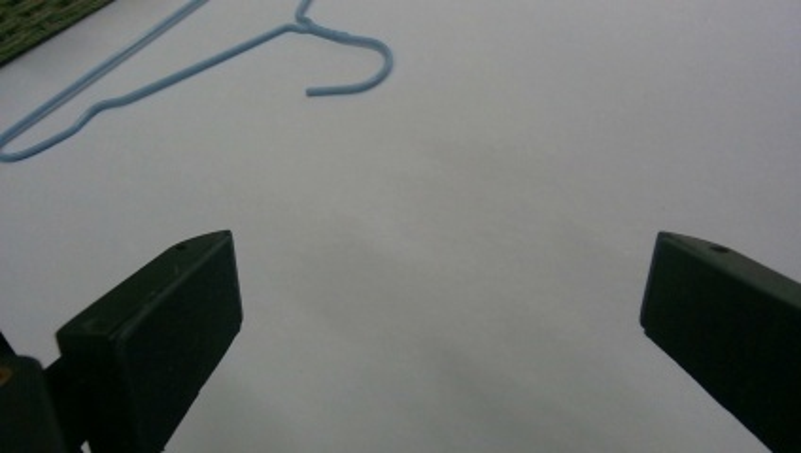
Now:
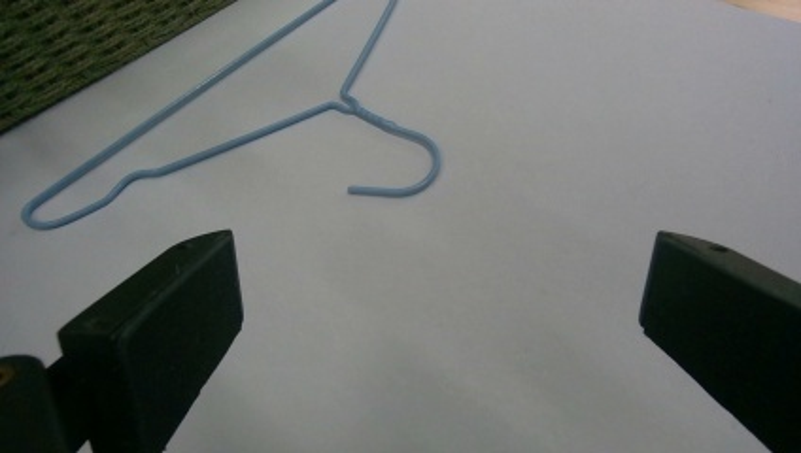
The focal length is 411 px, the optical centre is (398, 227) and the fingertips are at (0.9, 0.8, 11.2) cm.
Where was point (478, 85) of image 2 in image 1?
out of view
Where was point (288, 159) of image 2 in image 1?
[248, 76]
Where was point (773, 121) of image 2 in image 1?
out of view
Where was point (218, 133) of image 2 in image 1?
[180, 61]
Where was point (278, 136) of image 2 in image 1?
[239, 59]
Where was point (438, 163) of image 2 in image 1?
[390, 61]
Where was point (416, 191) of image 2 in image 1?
[368, 86]
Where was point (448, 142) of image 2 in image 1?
[399, 44]
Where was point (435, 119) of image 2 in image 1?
[386, 27]
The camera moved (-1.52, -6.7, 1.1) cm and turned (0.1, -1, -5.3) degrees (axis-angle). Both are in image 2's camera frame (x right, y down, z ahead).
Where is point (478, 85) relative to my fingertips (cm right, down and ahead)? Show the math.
Match in image 1: out of view, so can't triangulate
Estimated depth ≈ 28.7 cm
Right of the camera = (x - centre x) · depth / focal length = (478 - 398) · 28.7 / 411 = 5.6 cm
Down from the camera = (y - centre y) · depth / focal length = (85 - 227) · 28.7 / 411 = -9.9 cm
From the fingertips = (right, down, depth) - fingertips = (5.6, -9.9, 28.7) - (0.9, 0.8, 11.2) = (4.7, -10.7, 17.5) cm
Between the fingers? no
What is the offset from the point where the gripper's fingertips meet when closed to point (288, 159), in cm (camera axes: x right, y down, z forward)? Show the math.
Match in image 1: (248, 76)
Lens distortion: small
Corrected for the turn = (248, 76) rotated by (-0.1, 1, 5.3) degrees = (271, 65)
Parallax in y = 65 - 159 = -94 px
Pixels from centre = 65 - 227 = -162 px
Depth = (focal length · move down - pixels from centre · move ahead) / parallax = (411 · (-6.7) - (-162) · 1.1) / (-94) = (-2753.7 - (-178.2)) / (-94) = -2575.5 / (-94) = 27.4 cm
Right of the camera = (x - centre x) · depth / focal length = (288 - 398) · 27.4 / 411 = -7.3 cm
Down from the camera = (y - centre y) · depth / focal length = (159 - 227) · 27.4 / 411 = -4.5 cm
From the fingertips = (right, down, depth) - fingertips = (-7.3, -4.5, 27.4) - (0.9, 0.8, 11.2) = (-8.2, -5.3, 16.2) cm
Between the fingers? no
